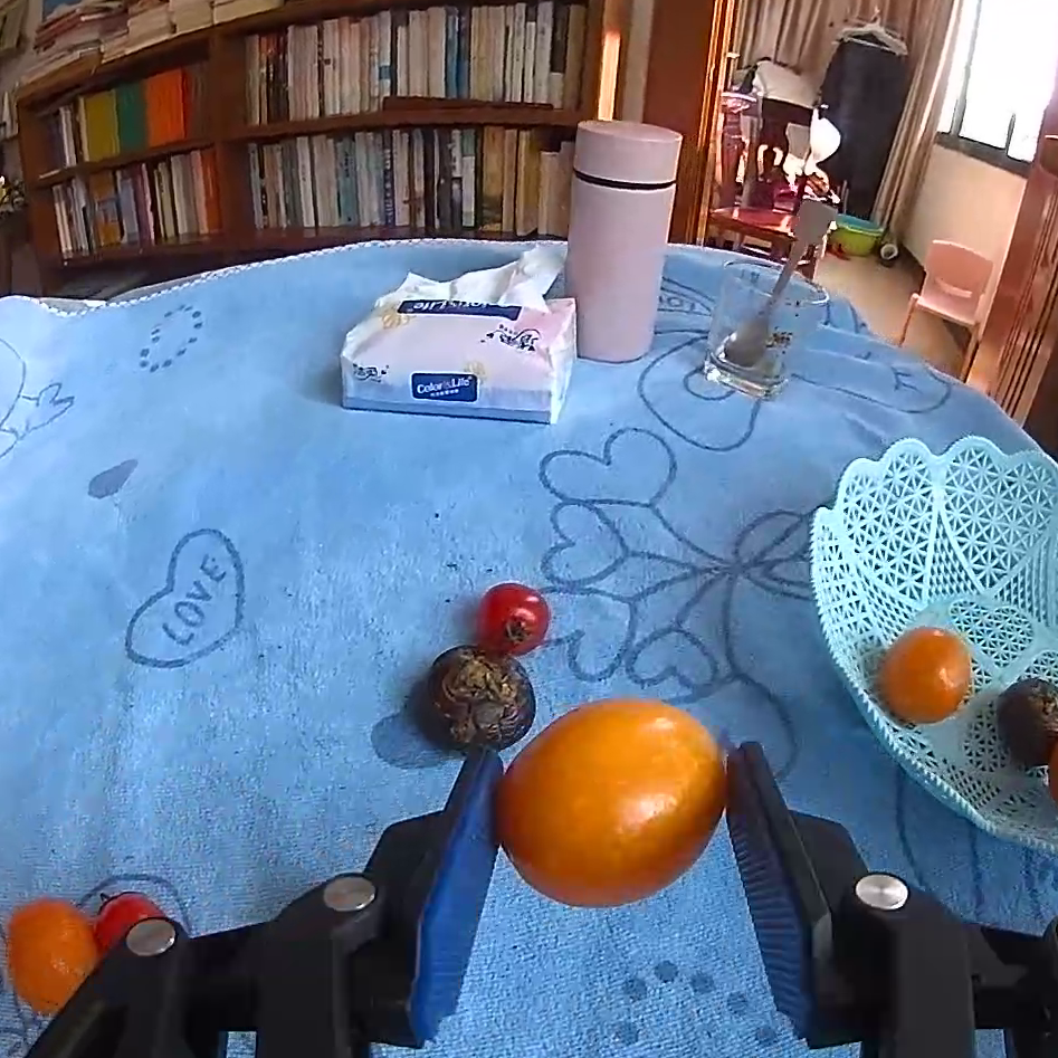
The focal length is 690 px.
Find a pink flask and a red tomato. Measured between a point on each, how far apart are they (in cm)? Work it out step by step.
Pink flask: pixel (622, 241), depth ~ 38.8 cm
Red tomato: pixel (513, 618), depth ~ 25.4 cm
Gap in the image plane ~ 22.9 cm
Depth gap = 38.8 - 25.4 = 13.4 cm
Total distance = sqrt(gap in the image plane**2 + depth gap**2) = sqrt(22.9**2 + 13.4**2) = 26.5 cm
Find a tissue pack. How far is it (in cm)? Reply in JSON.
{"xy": [455, 364], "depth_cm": 35.3}
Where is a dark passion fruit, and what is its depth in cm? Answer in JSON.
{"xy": [1032, 718], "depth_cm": 23.4}
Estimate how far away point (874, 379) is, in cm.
45.9
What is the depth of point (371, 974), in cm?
6.4
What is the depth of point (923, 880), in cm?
21.1
